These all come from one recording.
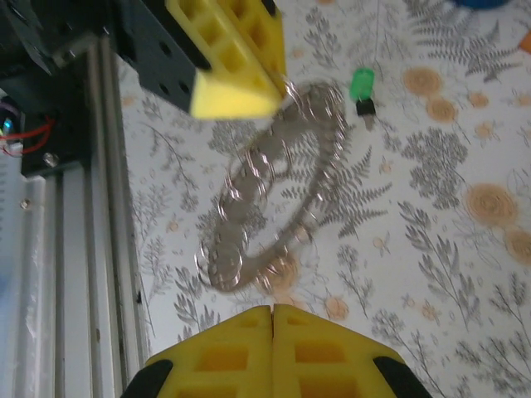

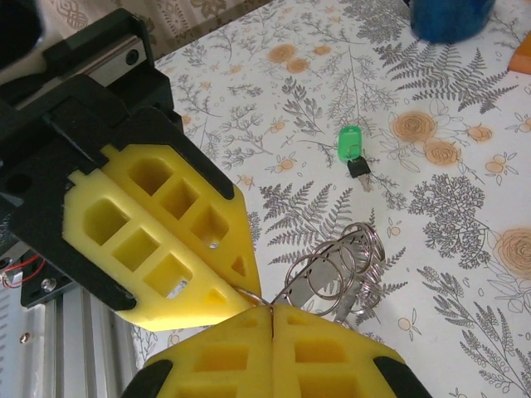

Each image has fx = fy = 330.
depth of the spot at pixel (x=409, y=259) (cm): 25.2
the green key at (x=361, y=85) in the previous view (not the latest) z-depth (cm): 33.5
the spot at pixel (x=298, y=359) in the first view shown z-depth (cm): 6.9
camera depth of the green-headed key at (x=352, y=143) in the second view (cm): 31.6
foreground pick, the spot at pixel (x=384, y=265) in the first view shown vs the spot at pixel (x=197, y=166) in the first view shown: spot at pixel (x=384, y=265) in the first view shown
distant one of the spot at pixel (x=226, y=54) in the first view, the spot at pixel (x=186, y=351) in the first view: spot at pixel (x=226, y=54) in the first view
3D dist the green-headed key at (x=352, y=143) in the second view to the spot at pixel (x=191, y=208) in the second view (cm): 24.8
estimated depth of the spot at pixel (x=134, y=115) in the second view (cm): 9.9
